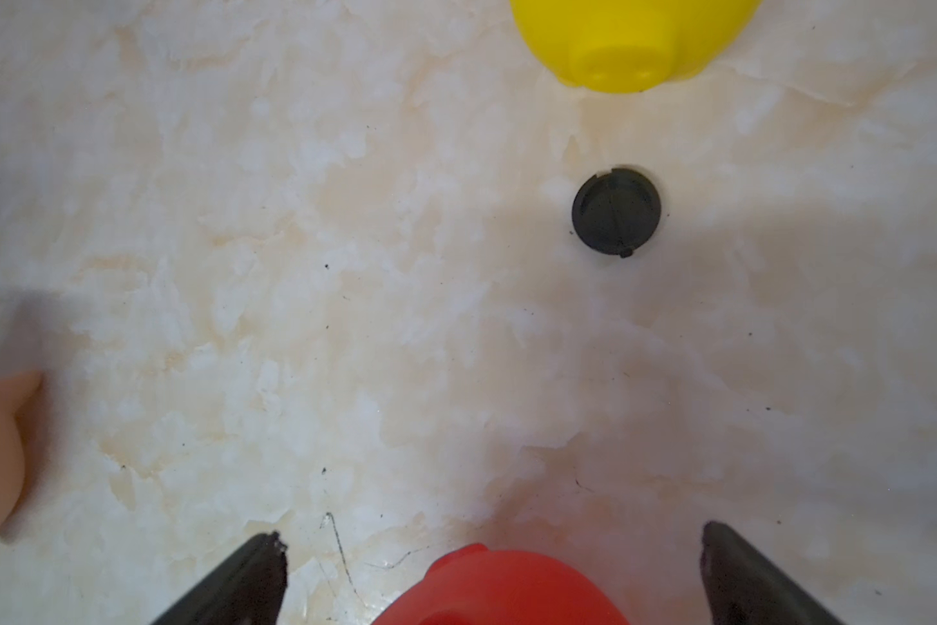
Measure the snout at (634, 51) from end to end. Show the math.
Actual size ≈ 3.6 cm
Endpoints: (570, 56), (677, 48)
Size in the image = √((677 - 570)² + (56 - 48)²) = 107 px
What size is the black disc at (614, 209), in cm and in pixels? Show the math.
Actual size ≈ 3.7 cm
Endpoints: (586, 181), (646, 241)
Size in the image = √((646 - 586)² + (241 - 181)²) = 85 px
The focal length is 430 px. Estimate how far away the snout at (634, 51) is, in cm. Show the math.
Distance from the camera = focal length × actual size / size in the image = 430 × 3.6 / 107 = 14.5 cm
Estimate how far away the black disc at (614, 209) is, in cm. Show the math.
Distance from the camera = focal length × actual size / size in the image = 430 × 3.7 / 85 = 18.7 cm
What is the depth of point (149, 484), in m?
0.25
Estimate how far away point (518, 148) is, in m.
0.22
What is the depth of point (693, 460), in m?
0.17
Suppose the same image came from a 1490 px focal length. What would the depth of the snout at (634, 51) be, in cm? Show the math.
Distance from the camera = focal length × actual size / size in the image = 1490 × 3.6 / 107 = 50.1 cm
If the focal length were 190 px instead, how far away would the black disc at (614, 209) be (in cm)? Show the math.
Distance from the camera = focal length × actual size / size in the image = 190 × 3.7 / 85 = 8.3 cm
